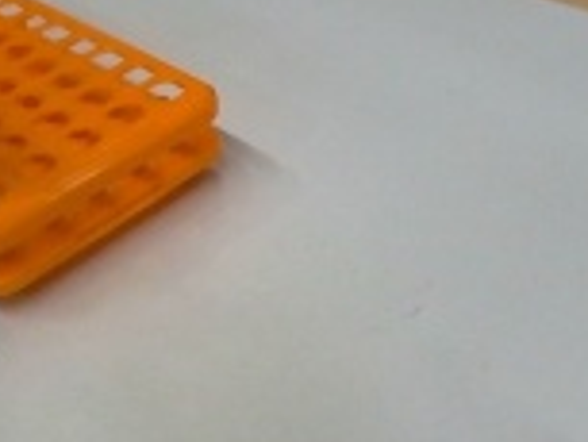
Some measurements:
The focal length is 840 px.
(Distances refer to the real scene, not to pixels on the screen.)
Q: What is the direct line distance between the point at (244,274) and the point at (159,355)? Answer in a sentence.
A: The Euclidean distance from the point at (244,274) to the point at (159,355) measures 4.9 centimeters.
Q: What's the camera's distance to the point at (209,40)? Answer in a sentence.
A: Looking through the camera, the point at (209,40) is about 49.0 centimeters away.
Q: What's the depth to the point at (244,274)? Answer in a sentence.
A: The estimated depth of the point at (244,274) from the camera is 34.2 centimeters.
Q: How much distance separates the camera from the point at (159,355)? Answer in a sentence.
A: The distance between the lens and the point at (159,355) is 31.5 centimeters.
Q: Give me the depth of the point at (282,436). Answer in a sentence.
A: The z-distance from the camera to the point at (282,436) is 28.4 centimeters.
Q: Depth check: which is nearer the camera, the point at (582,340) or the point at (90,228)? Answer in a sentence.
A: Measured from the camera, the closer of the point at (582,340) and the point at (90,228) is the point at (582,340).
